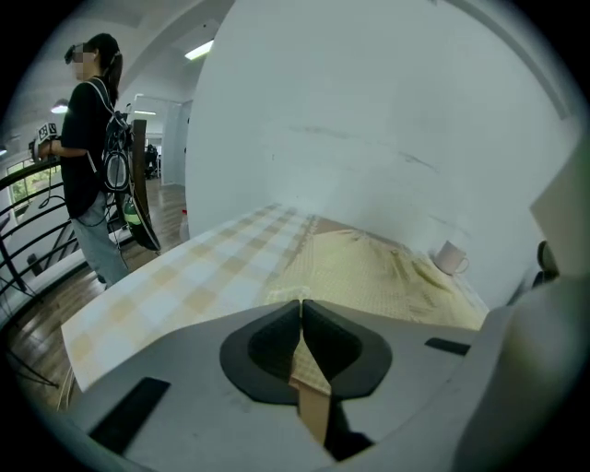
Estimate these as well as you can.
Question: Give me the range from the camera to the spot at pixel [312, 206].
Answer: Maybe 494 mm.

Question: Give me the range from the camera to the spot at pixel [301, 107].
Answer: Maybe 371 mm.

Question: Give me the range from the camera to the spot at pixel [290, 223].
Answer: Maybe 387 mm.

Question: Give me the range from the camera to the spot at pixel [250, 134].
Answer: Maybe 452 mm.

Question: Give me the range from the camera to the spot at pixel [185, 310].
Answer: Maybe 120 mm.

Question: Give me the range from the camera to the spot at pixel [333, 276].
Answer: Maybe 230 mm.

